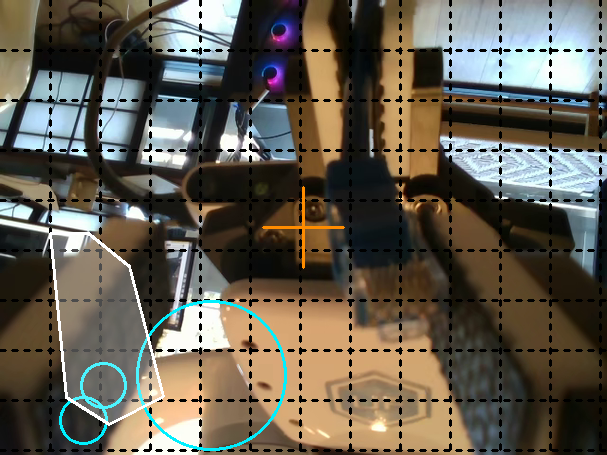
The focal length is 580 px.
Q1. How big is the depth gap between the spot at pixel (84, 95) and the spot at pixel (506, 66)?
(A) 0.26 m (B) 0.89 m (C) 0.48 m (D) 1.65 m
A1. C

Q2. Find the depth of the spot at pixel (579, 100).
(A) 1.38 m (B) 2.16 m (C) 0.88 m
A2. B

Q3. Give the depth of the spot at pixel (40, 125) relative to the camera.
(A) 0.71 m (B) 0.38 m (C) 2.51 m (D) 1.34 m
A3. C

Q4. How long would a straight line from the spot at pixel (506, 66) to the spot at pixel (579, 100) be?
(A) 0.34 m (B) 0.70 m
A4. A

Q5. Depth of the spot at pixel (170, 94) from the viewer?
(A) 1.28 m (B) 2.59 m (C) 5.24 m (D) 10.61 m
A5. B

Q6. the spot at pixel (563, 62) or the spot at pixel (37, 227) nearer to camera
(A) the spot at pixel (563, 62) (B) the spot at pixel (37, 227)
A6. A

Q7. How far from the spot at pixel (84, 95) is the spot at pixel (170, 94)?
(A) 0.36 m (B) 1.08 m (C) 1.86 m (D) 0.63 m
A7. A

